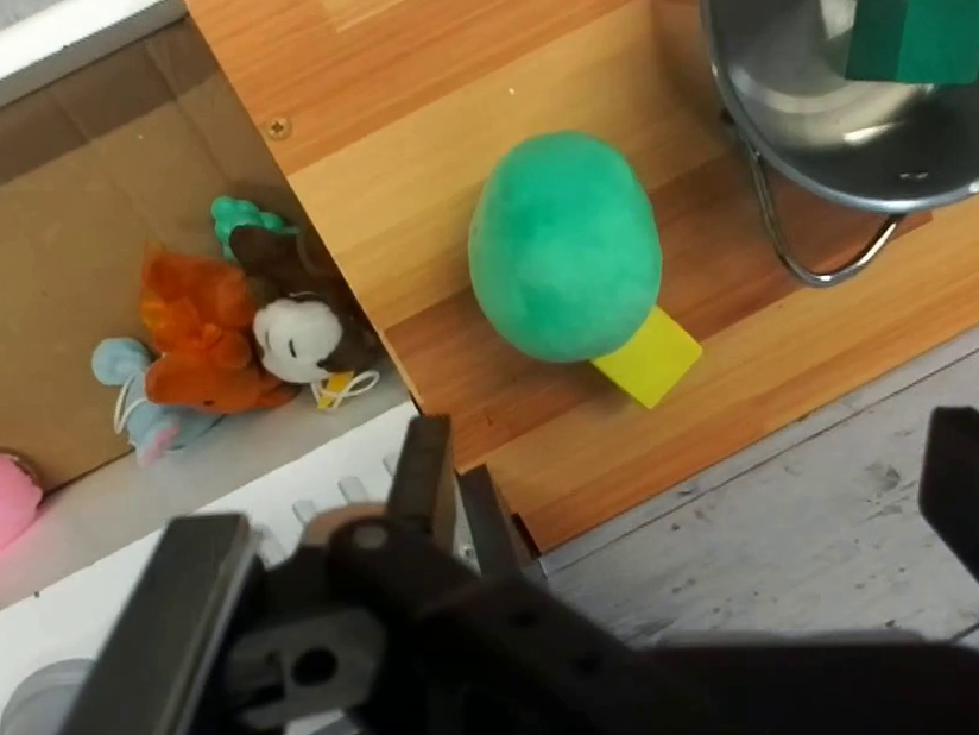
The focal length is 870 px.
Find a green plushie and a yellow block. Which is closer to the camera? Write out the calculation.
Green plushie: pixel (564, 240), depth ≈ 23.8 cm
Yellow block: pixel (650, 362), depth ≈ 29.0 cm
Compare the depths: 23.8 < 29.0
Closer to the camera: green plushie
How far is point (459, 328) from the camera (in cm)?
30.3
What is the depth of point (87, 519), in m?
0.355
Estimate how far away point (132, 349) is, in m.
0.380
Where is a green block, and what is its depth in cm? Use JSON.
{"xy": [919, 35], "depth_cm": 25.9}
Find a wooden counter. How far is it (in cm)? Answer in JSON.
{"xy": [437, 81], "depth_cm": 27.5}
